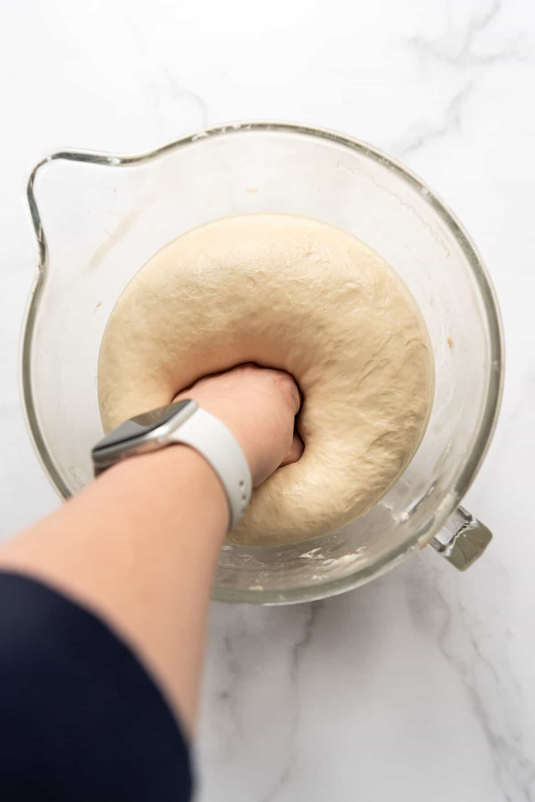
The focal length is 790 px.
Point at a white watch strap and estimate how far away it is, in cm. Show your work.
Location: (219, 458)
Endpoints: (193, 413), (246, 508)
Size in pixels = sqrt((246 - 193)**2 + (508 - 413)**2) = 109 px
Physical size ~ 4.4 cm
Distance = focal length * physical size / size in pixels = 790 * 4.4 / 109 = 31.9 cm
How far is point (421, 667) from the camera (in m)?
0.528
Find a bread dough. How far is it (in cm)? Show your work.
Location: (293, 332)
Endpoints: (153, 258), (411, 455)
Size in pixels = sqrt((411 - 153)**2 + (455 - 258)**2) = 325 px
Physical size ~ 18.4 cm
Distance = focal length * physical size / size in pixels = 790 * 18.4 / 325 = 44.7 cm
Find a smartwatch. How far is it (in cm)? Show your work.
Location: (186, 434)
Endpoints: (119, 426), (248, 469)
Size in pixels = sqrt((248 - 119)**2 + (469 - 426)**2) = 136 px
Physical size ~ 5.5 cm
Distance = focal length * physical size / size in pixels = 790 * 5.5 / 136 = 31.9 cm
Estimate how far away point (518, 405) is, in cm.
54.6
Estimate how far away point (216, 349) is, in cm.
45.1
